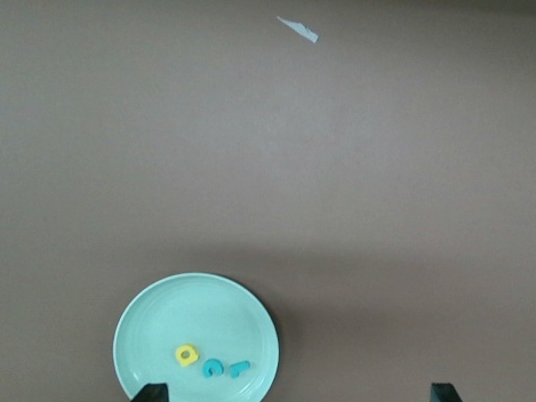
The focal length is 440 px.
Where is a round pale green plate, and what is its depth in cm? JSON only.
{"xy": [205, 311], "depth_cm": 55.4}
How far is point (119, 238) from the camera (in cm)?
54.3
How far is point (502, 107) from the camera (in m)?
0.55
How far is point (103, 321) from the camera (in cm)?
55.2
